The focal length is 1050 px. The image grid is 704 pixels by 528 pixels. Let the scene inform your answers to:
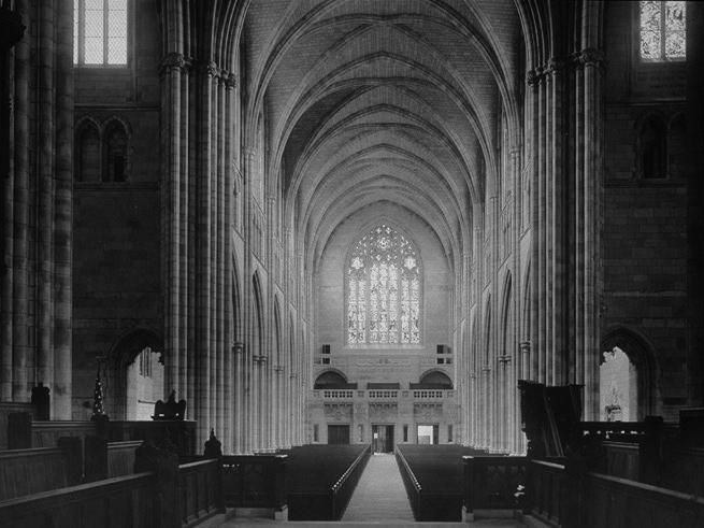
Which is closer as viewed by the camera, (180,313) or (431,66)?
(180,313)

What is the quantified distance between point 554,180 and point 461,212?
87.6 feet

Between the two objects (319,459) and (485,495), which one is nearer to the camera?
(485,495)

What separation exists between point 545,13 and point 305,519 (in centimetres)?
1635

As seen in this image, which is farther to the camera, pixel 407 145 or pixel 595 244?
pixel 407 145

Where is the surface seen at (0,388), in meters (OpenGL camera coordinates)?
(-4.72, -1.67, -14.07)

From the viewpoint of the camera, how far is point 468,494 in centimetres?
1603

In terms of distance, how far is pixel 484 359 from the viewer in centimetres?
4716

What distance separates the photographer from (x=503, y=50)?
1356 inches

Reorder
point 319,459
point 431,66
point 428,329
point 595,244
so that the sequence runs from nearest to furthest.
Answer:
point 595,244 < point 319,459 < point 431,66 < point 428,329

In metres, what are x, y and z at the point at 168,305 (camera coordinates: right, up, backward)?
(-4.56, -1.04, -26.01)

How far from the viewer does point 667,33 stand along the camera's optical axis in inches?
1097

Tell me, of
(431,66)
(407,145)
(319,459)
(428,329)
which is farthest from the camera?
(428,329)

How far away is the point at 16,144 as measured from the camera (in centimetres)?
1462

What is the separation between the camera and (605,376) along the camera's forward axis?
34.5m

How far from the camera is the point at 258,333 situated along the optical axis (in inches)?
1620

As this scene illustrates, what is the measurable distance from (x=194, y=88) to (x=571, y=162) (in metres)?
9.82

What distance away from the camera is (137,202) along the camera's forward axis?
90.5ft

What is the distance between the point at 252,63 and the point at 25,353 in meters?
21.5

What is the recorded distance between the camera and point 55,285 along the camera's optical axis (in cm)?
1560

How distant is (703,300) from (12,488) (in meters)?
8.10

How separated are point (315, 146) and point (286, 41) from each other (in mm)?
12544

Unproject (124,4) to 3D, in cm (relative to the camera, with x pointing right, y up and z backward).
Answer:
(-611, 695, -2812)
